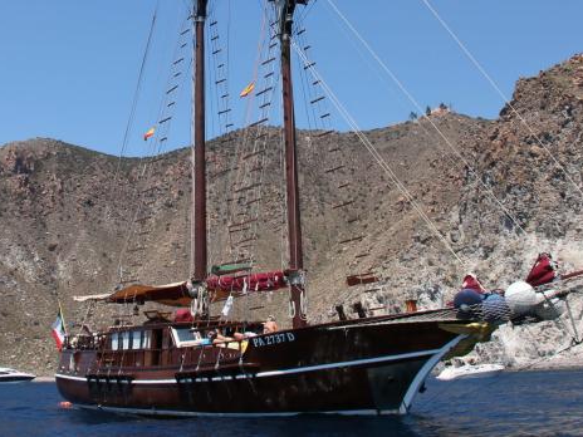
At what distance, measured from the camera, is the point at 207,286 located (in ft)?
144

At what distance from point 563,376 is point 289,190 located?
139 feet

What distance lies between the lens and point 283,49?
142 feet

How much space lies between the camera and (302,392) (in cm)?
3295

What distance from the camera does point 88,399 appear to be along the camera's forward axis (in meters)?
46.4

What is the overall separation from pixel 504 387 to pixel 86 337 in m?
32.1

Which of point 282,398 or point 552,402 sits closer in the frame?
point 282,398

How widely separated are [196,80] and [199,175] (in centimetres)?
603

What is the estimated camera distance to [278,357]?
3324 centimetres

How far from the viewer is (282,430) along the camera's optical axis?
100 feet

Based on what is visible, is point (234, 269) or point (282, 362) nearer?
point (282, 362)

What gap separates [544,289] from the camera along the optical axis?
2946 cm

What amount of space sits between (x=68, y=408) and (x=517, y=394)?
28.6 meters

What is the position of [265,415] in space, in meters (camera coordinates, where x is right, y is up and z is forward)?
(-1.09, -8.28, 34.37)

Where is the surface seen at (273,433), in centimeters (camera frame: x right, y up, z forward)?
(-67, -781, 2957)

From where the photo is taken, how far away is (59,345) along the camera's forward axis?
53157mm

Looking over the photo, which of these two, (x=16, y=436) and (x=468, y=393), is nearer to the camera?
(x=16, y=436)

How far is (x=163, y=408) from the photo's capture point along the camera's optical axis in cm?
3879

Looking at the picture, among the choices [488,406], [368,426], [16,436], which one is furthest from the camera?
[488,406]

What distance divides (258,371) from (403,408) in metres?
6.08

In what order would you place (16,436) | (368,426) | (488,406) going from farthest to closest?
(488,406), (16,436), (368,426)

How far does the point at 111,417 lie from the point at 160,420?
4563 mm

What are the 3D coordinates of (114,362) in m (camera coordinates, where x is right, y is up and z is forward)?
(-9.30, -7.59, 42.59)
